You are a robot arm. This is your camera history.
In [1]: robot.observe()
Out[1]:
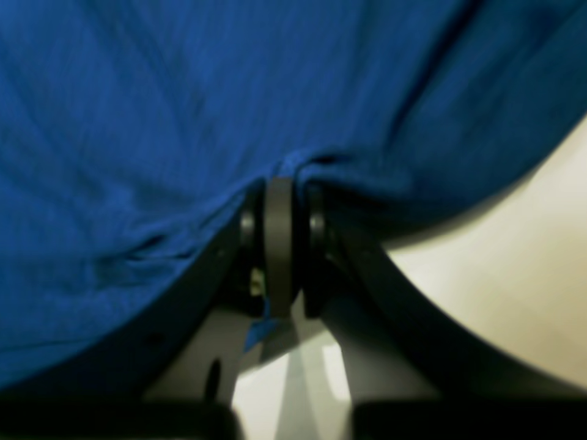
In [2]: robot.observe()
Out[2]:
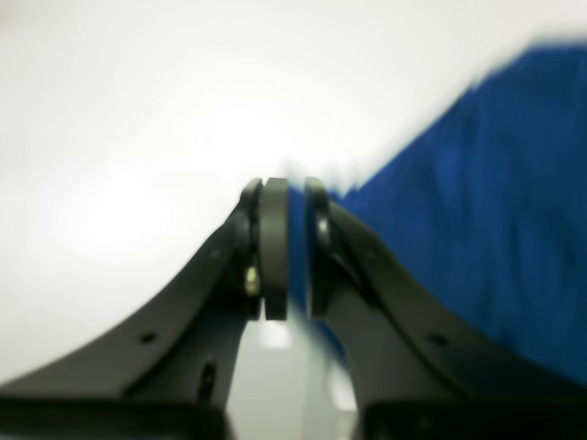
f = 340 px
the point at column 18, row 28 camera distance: 19.3cm
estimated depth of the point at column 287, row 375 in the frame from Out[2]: 15.4cm
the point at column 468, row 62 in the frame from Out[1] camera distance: 12.4cm
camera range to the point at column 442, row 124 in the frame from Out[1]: 12.5cm
